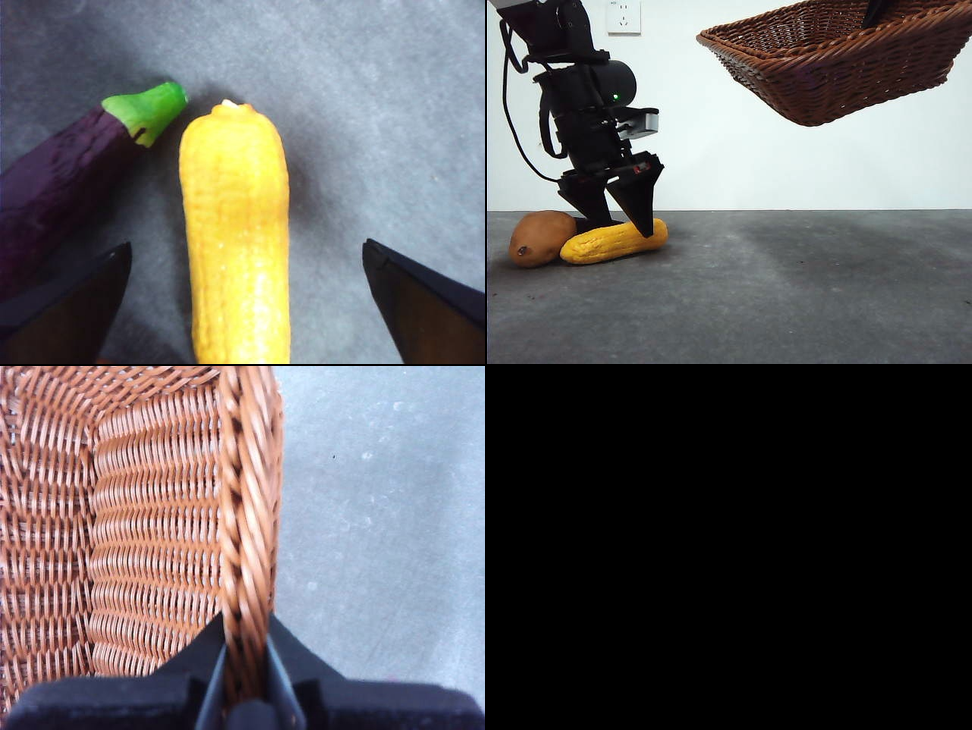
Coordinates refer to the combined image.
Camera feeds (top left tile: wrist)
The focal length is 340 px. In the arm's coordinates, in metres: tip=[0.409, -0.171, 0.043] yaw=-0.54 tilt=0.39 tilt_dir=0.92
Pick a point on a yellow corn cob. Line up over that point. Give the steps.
Yellow corn cob: at (236, 235)
Where the gripper would land: (248, 251)
Error right in the picture ≈ -0.004 m
Error up in the picture ≈ 0.007 m
Picture right, in the arm's axes = (cos(yaw), sin(yaw)) = (cos(-0.54), sin(-0.54)) = (0.858, -0.514)
Picture up, in the arm's axes = (-sin(yaw), cos(yaw)) = (0.514, 0.858)
Move = error right × picture right + error up × picture up = -0.004 × (0.858, -0.514) + 0.007 × (0.514, 0.858) = (0.000, 0.008) m
Target = tip + move = (0.409, -0.171) + (0.000, 0.008) = (0.409, -0.163) m
Length of the move = √(0.000² + 0.008²) = 0.008 m
Lined up already (within 0.02 m)? 0.008 < 0.02, so yes
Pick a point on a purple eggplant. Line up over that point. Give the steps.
Purple eggplant: at (68, 175)
Where the gripper would land: (248, 251)
Error right in the picture ≈ -0.069 m
Error up in the picture ≈ 0.030 m
Picture right, in the arm's axes = (cos(yaw), sin(yaw)) = (cos(-0.54), sin(-0.54)) = (0.858, -0.514)
Picture up, in the arm's axes = (-sin(yaw), cos(yaw)) = (0.514, 0.858)
Move = error right × picture right + error up × picture up = -0.069 × (0.858, -0.514) + 0.030 × (0.514, 0.858) = (-0.044, 0.061) m
Target = tip + move = (0.409, -0.171) + (-0.044, 0.061) = (0.365, -0.110) m
Length of the move = √((-0.044)² + 0.061²) = 0.075 m
Lined up already (within 0.02 m)? 0.075 ≥ 0.02, so no
